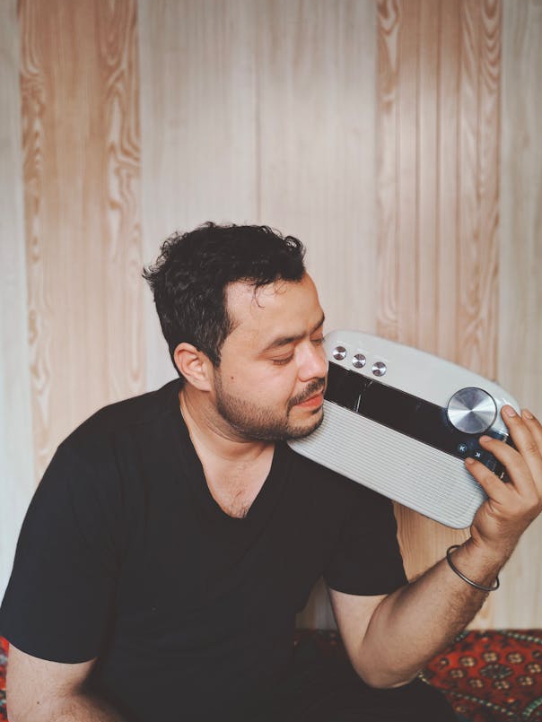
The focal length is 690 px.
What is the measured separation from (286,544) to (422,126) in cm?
97

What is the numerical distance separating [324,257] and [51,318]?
0.65 m

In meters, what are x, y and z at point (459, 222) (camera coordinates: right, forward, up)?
(0.43, 1.56, 0.31)

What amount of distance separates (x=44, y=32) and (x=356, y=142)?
0.74m

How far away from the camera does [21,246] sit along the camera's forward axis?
5.24 ft

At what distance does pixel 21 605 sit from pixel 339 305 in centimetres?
93

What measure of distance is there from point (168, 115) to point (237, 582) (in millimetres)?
1028

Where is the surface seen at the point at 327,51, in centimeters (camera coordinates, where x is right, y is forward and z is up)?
(13, 153, 69)

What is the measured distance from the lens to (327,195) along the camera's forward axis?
5.12ft

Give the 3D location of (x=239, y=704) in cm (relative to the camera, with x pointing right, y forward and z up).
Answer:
(-5, 110, -54)

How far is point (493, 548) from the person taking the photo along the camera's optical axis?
972 mm

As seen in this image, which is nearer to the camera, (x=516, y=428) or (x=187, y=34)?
(x=516, y=428)

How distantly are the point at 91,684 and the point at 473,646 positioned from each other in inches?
36.3

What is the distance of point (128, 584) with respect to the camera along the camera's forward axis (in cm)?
105

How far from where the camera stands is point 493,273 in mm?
1576

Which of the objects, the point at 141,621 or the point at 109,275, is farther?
the point at 109,275

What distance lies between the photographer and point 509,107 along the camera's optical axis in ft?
5.03

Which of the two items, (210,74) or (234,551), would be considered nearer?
(234,551)

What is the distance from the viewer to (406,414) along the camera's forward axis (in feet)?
3.37

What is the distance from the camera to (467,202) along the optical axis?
5.11 ft

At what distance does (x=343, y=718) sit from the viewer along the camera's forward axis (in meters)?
1.08
